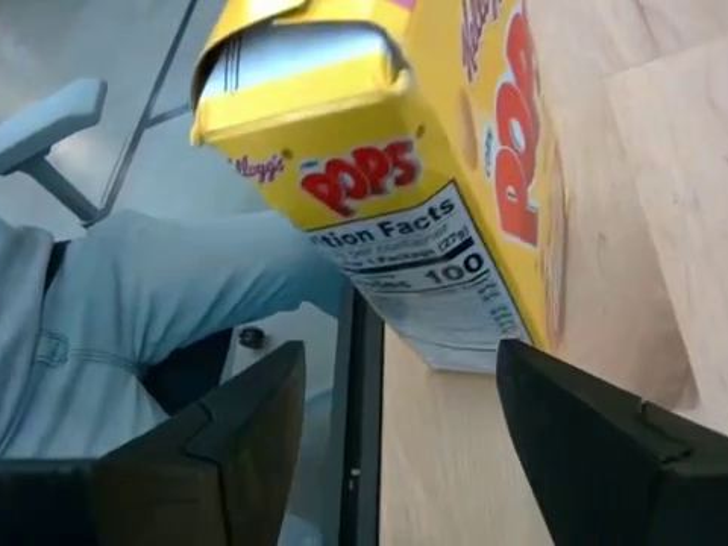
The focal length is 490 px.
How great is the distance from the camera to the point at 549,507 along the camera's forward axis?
0.277ft

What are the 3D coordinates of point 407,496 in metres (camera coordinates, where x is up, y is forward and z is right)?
(-0.068, 0.147, 0.013)

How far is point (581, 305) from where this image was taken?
0.502ft

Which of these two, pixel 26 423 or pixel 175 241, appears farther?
pixel 175 241

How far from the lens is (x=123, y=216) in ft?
2.080

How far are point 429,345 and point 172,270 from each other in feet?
1.740

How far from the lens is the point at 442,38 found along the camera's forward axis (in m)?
0.069

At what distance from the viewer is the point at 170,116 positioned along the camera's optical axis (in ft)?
6.950

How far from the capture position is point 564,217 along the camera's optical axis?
0.164 metres

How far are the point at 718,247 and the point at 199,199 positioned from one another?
5.702ft

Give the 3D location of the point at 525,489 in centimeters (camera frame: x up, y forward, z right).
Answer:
(-6.0, 13.5, 4.5)

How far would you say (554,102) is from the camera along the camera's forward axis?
0.649 ft

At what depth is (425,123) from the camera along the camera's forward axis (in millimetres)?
65

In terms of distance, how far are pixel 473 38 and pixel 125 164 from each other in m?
2.307

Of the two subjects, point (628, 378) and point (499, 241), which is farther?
point (628, 378)

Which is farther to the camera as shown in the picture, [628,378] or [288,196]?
[628,378]

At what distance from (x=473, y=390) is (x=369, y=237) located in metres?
0.088

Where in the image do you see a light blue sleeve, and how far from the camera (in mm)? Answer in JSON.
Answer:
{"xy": [93, 334], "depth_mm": 555}
